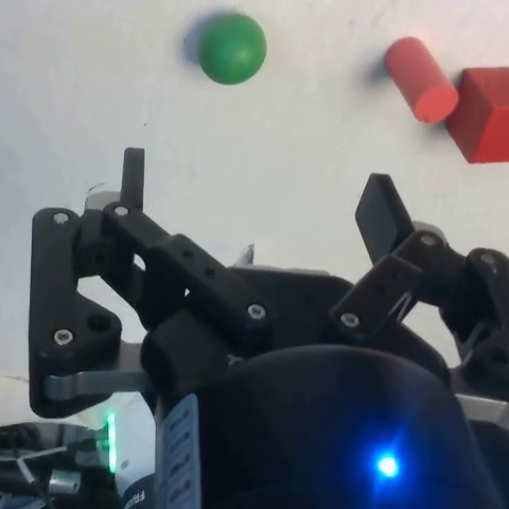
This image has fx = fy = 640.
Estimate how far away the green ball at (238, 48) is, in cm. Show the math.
Physical size ≈ 4.2 cm
Edges: (198, 48), (265, 48)
Apparent size = 265 − 198 = 67 px
Depth = focal length × physical size ÷ apparent size = 640 × 4.2 ÷ 67 = 40.1 cm
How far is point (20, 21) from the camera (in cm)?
41.7
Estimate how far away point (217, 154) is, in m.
0.507
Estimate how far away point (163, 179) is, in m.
0.522
